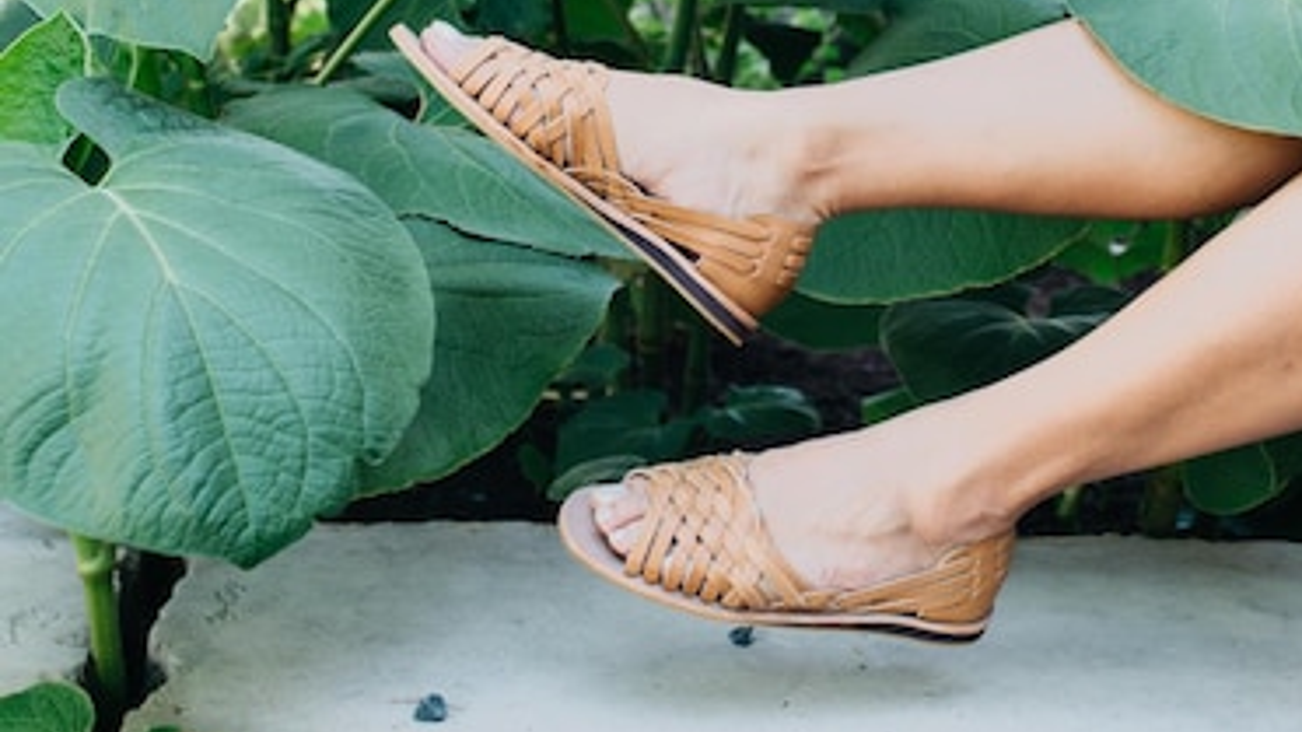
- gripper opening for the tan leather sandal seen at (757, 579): 0.3 feet
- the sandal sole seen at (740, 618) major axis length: 0.7 feet
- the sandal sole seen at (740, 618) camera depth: 5.9 feet
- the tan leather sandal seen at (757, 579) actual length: 0.8 feet
